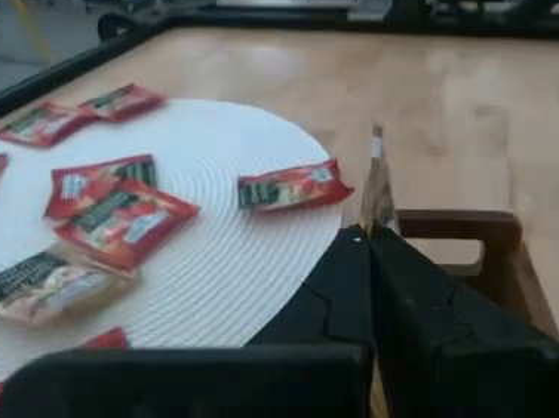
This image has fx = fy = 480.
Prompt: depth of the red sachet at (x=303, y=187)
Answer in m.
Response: 0.320 m

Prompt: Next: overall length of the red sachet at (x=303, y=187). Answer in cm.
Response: 6.8 cm

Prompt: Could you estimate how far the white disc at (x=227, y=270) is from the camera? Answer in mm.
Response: 274 mm

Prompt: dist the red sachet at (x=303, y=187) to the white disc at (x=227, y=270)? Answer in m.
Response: 0.077 m

